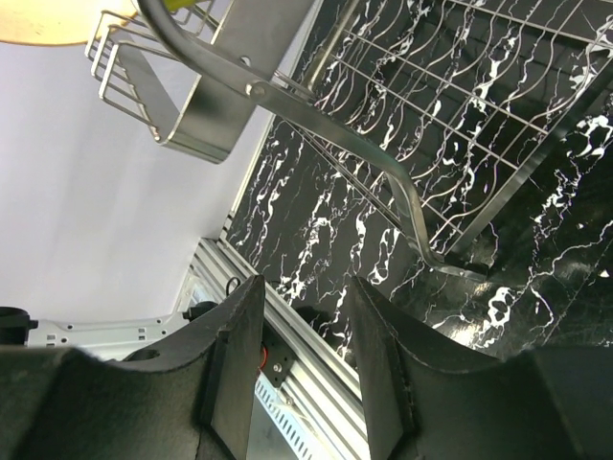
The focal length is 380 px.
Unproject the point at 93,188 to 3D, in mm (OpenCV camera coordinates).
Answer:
(-401, -85, 688)

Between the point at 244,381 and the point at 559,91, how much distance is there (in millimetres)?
445

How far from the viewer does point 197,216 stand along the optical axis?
33.06 inches

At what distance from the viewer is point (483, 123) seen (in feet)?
1.46

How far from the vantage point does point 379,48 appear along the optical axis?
58.1 cm

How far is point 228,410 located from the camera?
8.6cm

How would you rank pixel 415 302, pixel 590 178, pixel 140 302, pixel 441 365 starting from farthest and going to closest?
pixel 140 302 > pixel 415 302 > pixel 590 178 > pixel 441 365

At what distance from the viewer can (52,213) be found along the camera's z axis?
2.189 ft

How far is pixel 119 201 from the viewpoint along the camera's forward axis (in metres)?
0.73

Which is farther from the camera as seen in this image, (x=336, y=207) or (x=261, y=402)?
(x=261, y=402)

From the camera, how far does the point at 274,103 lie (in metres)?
0.15

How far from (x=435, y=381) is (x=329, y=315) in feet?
1.73

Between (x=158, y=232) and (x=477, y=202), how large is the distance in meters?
0.64

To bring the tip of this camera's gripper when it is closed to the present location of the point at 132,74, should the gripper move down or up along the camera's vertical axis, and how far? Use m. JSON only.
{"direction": "up", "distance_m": 0.117}

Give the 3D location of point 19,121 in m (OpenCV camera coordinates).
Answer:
(-0.458, -0.178, 0.584)

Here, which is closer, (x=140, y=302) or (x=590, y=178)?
(x=590, y=178)

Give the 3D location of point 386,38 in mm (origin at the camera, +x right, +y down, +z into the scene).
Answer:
(118, -301, 575)

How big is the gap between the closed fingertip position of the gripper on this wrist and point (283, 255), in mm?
516

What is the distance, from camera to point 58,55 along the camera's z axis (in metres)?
0.58

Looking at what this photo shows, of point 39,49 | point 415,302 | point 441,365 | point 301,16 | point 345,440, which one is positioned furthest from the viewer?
point 39,49

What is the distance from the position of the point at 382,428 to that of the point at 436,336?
0.03 metres

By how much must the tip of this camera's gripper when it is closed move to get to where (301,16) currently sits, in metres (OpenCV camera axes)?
(-0.002, -0.110, 0.005)

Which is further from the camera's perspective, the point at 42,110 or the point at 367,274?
the point at 42,110

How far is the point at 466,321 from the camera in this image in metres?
0.42

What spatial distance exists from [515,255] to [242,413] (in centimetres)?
37.7

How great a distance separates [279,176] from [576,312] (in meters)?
0.51

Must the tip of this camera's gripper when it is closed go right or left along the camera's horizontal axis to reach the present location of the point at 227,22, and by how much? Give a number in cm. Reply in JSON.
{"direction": "left", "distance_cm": 3.0}
